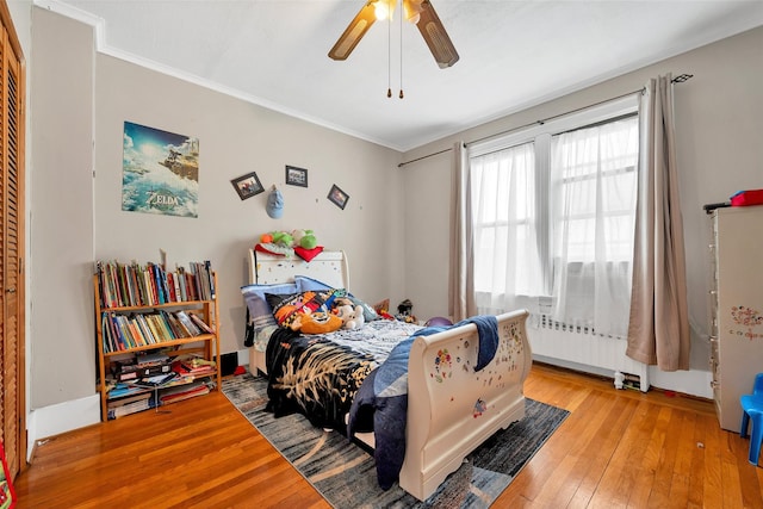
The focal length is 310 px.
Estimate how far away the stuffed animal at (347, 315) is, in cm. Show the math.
Endpoints: (348, 298), (348, 329)
Actual size ~ 27.7 cm
Size in pixels = 329 - 298 = 31 px
Depth = focal length * actual size / size in pixels = 310 * 27.7 / 31 = 277.0 cm
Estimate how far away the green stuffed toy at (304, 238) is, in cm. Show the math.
Endpoints: (293, 240), (317, 240)
Actual size ~ 25.6 cm
Size in pixels = 317 - 293 = 24 px
Depth = focal length * actual size / size in pixels = 310 * 25.6 / 24 = 330.7 cm
